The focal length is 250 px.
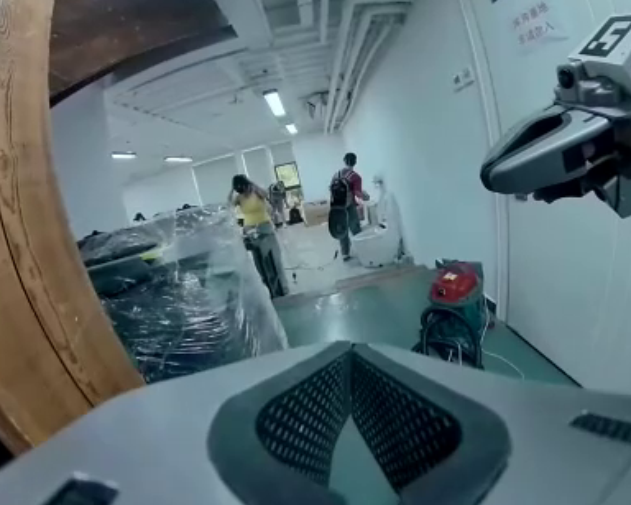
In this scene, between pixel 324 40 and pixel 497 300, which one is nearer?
pixel 497 300

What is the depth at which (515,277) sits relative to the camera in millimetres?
1110

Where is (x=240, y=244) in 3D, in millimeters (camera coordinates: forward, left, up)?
(1014, 308, 31)

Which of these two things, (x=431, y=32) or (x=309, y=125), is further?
(x=309, y=125)

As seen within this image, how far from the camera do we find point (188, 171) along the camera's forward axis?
4691mm

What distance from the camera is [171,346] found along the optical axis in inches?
27.59

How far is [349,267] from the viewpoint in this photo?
3432 millimetres

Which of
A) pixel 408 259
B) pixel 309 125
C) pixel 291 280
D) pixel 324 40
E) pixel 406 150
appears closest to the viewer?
pixel 324 40

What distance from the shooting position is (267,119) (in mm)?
4430

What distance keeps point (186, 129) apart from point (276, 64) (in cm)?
248.4

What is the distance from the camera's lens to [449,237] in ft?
6.134

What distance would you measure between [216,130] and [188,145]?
65.8 centimetres

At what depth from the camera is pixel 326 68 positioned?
3051 mm

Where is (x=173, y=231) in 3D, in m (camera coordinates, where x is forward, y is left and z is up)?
(0.697, 0.423, 0.056)

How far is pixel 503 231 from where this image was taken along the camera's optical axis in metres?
1.118

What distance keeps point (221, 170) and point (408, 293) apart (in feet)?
14.078

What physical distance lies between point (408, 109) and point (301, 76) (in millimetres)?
2128

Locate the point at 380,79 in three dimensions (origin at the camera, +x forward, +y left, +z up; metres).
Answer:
(2.365, -0.704, 1.977)

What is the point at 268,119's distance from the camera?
4436 millimetres

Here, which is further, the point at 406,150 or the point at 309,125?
the point at 309,125

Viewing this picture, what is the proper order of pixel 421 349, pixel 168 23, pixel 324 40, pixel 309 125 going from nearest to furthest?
pixel 421 349 → pixel 168 23 → pixel 324 40 → pixel 309 125

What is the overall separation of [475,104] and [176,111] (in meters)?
4.001

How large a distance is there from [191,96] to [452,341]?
13.171 feet
